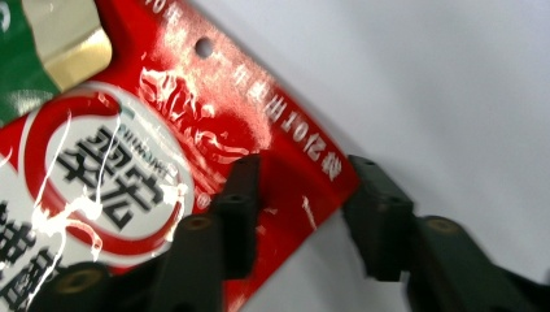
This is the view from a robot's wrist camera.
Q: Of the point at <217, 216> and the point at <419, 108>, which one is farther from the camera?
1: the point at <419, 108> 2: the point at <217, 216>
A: 1
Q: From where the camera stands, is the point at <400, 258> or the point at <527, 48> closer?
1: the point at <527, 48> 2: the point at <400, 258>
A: 2
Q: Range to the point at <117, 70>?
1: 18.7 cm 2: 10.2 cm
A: 2
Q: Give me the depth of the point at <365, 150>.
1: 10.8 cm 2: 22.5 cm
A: 1
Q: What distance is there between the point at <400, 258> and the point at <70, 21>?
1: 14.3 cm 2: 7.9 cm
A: 1
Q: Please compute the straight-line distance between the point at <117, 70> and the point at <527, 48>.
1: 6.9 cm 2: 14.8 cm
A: 2
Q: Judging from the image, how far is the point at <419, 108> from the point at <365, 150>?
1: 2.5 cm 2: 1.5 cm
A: 1
